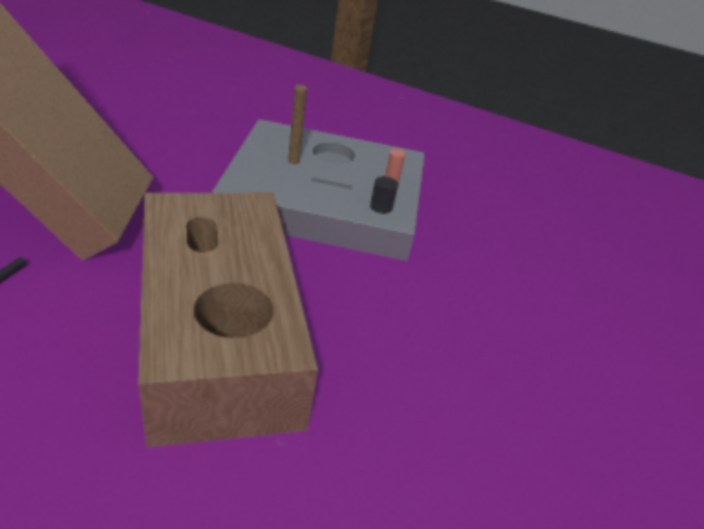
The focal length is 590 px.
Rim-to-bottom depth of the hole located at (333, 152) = 0.9 cm
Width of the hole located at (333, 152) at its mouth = 3.3 cm
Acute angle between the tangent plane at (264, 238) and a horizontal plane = 0°
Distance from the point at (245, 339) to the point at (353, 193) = 17.9 cm
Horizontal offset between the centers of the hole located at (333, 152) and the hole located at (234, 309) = 20.9 cm
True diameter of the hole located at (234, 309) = 3.7 cm
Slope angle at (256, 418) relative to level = 90°
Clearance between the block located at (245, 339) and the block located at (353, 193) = 2.1 cm
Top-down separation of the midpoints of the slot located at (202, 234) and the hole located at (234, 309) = 6.0 cm
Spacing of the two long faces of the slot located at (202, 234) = 1.6 cm
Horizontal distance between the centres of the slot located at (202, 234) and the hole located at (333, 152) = 16.6 cm
